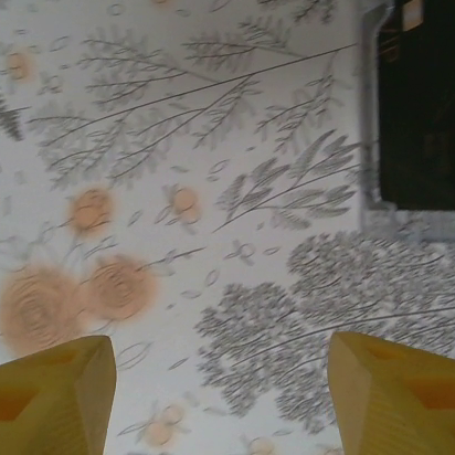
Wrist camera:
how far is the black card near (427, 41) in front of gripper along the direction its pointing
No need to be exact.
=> 0.09 m.
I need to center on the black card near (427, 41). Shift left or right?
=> Right.
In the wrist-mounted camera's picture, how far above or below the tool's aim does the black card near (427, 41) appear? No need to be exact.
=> 0.05 m up.
